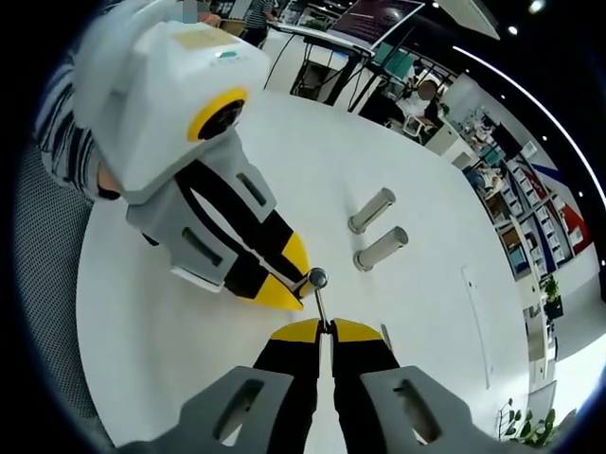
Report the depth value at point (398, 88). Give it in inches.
approx. 69.5 in
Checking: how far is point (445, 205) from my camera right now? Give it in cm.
approx. 41.9 cm
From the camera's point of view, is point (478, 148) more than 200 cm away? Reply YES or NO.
YES
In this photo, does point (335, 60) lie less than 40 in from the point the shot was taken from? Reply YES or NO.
NO
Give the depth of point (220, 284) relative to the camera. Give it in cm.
approx. 9.5 cm
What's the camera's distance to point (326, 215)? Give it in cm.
approx. 23.3 cm
